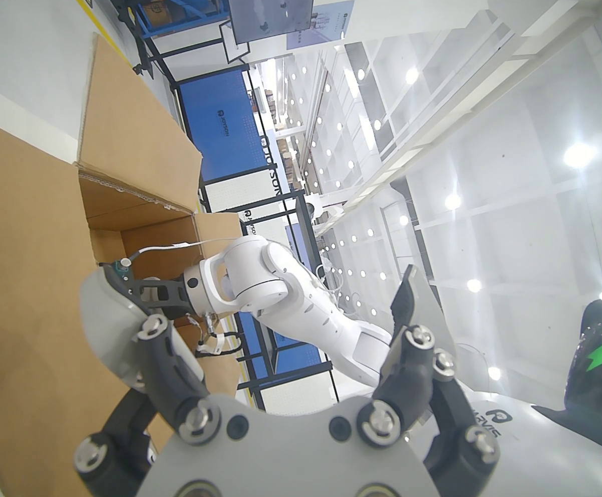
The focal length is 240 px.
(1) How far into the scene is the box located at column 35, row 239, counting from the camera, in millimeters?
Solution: 126
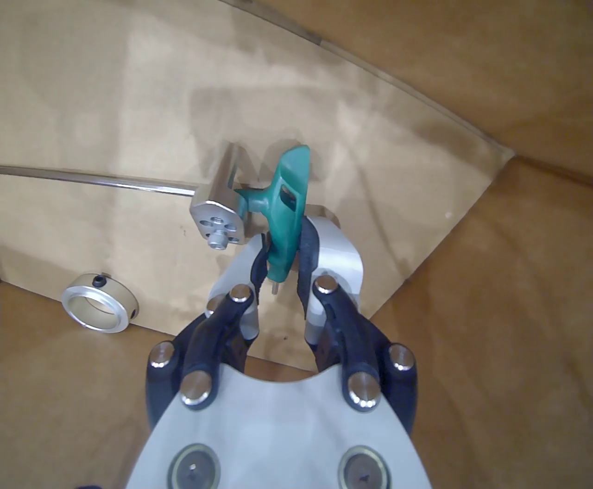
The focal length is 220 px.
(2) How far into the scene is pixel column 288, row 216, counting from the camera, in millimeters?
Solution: 107
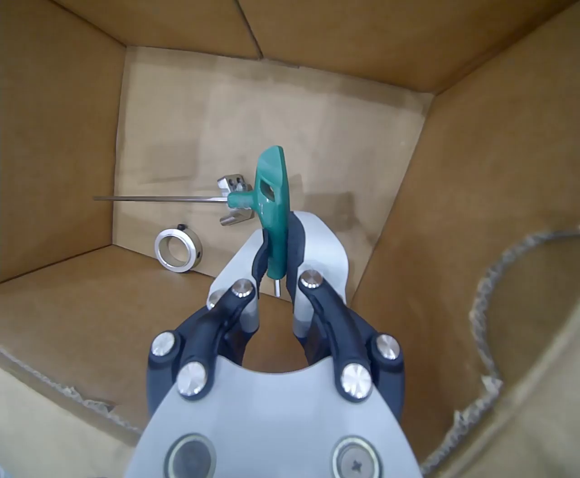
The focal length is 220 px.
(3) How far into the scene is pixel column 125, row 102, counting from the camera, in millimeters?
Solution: 213
